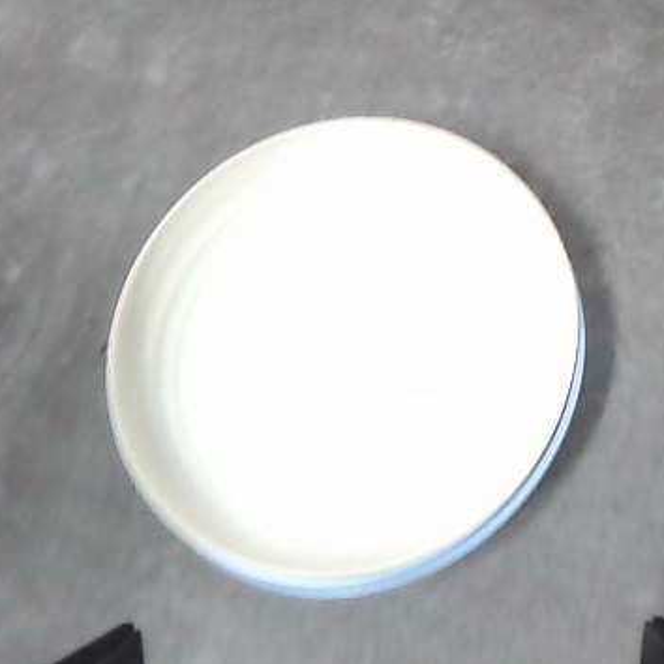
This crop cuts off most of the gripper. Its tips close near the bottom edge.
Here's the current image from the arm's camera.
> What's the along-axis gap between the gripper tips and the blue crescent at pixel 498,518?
18.9 cm from the fingertips.
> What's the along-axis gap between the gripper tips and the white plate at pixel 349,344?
27.0 cm from the fingertips.
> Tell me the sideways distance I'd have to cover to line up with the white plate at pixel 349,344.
That's 2.0 cm left.
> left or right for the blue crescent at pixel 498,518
Confirmed: right.
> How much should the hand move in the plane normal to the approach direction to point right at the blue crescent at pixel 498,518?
It's 4.0 cm right and 7.2 cm down in the gripper's frame.
